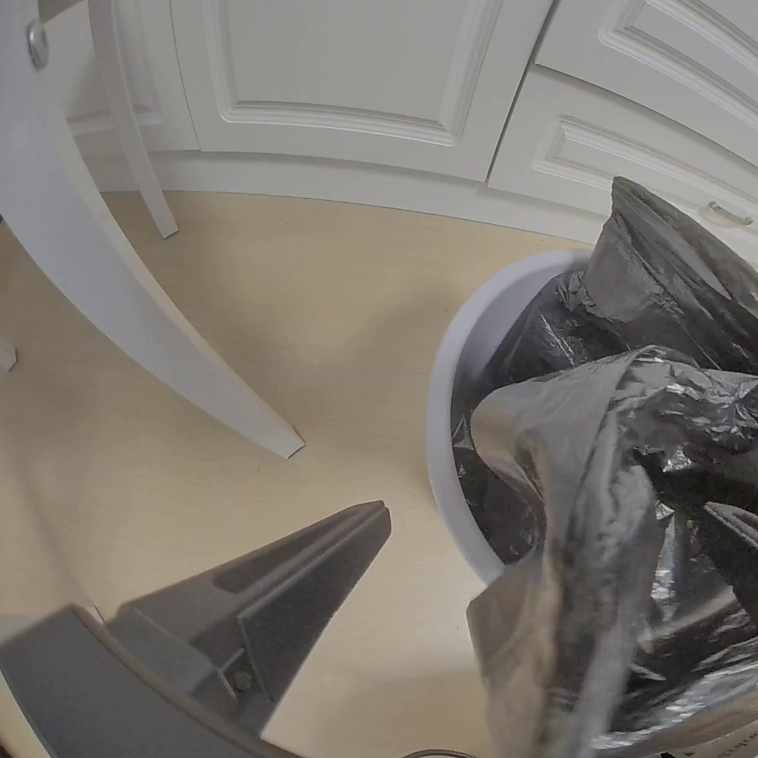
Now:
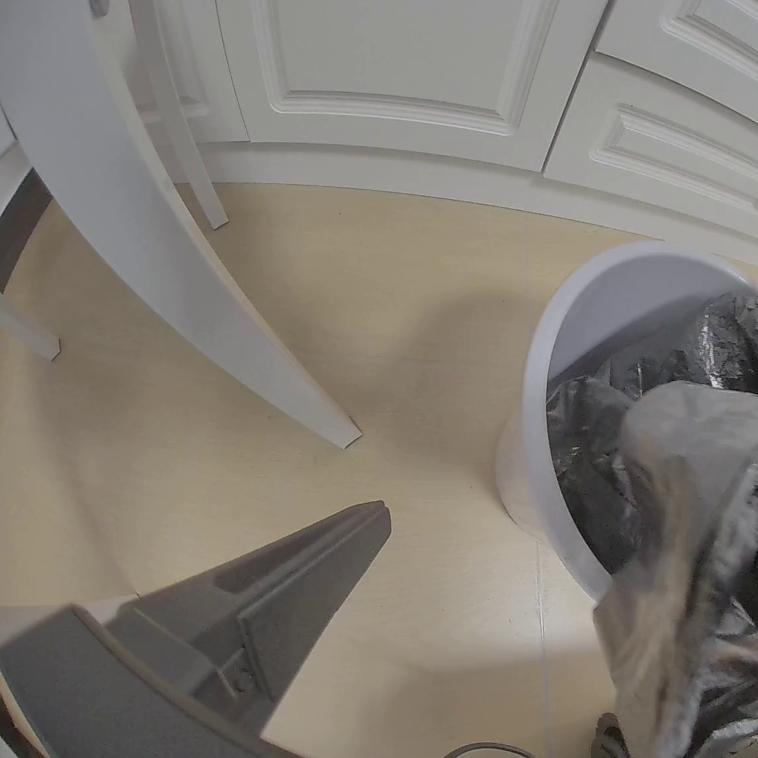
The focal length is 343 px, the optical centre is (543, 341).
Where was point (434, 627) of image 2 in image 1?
[383, 636]
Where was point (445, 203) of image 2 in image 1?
[392, 213]
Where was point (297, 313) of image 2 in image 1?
[243, 323]
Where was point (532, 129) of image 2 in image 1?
[475, 140]
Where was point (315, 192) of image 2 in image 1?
[263, 201]
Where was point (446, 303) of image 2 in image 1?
[390, 312]
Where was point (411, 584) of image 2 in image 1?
[357, 593]
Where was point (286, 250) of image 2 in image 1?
[233, 260]
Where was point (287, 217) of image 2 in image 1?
[236, 227]
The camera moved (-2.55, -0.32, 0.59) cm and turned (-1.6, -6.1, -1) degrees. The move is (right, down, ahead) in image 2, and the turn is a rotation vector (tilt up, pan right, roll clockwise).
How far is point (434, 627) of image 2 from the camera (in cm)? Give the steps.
Match in image 1: (383, 636)
Lens distortion: too large to triangulate
Depth by eye ≈ 26.0 cm
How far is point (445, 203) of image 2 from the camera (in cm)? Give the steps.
Match in image 1: (392, 213)
Lens distortion: too large to triangulate
Depth by eye ≈ 47.8 cm
